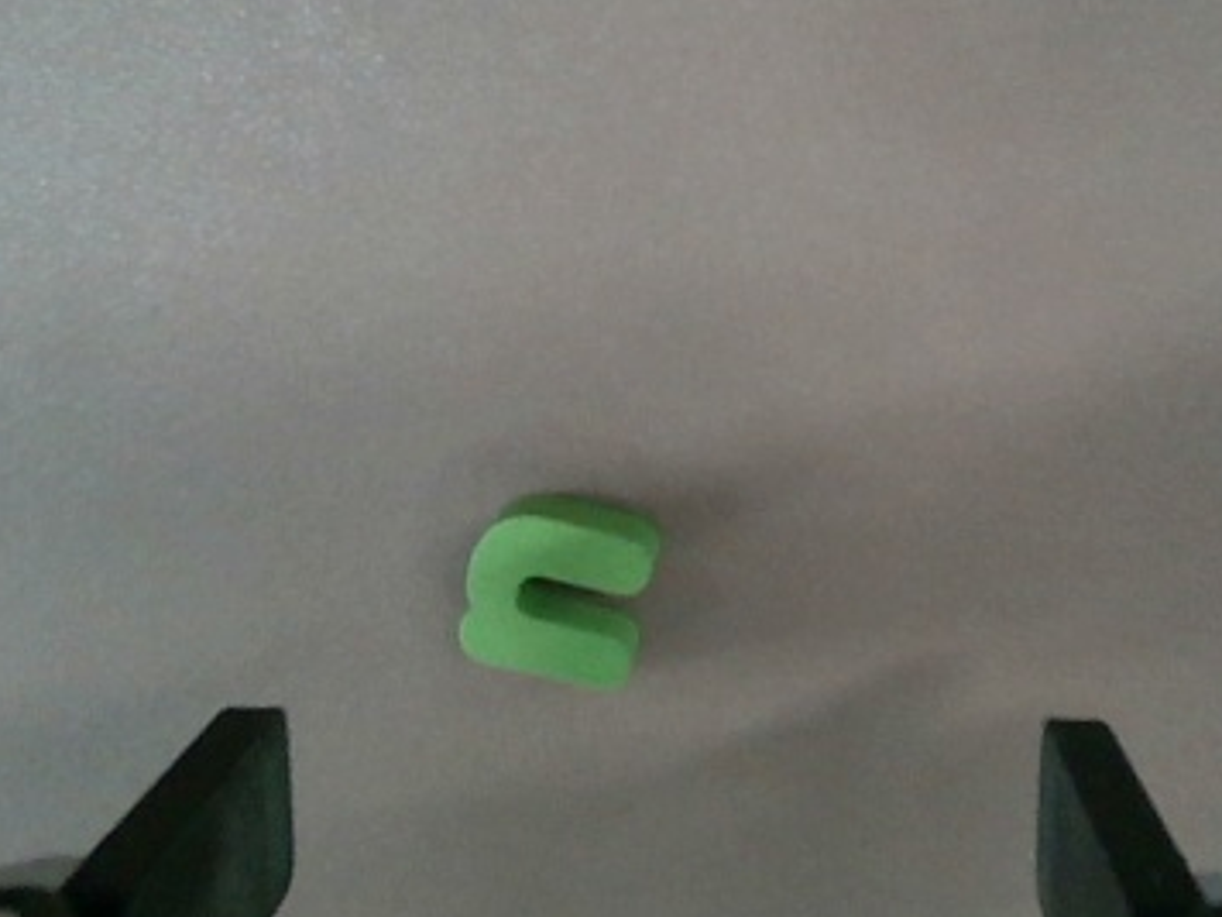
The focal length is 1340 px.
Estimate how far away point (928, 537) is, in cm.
18.1
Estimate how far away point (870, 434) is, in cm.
17.8
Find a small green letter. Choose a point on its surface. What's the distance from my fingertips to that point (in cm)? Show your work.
Where the fingertips would meet: at (665, 786), depth ≈ 16.4 cm
Small green letter: at (561, 592), depth ≈ 18.5 cm
Ahead = object depth − fingertip depth = 18.5 − 16.4 = 2.1 cm
Right of the fingertips ≈ -1.6 cm
Down from the fingertips ≈ -1.9 cm
Total distance = √(ahead² + right² + down²) = √(2.1² + (-1.6)² + (-1.9)²) = 3.3 cm
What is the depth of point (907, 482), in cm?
17.9
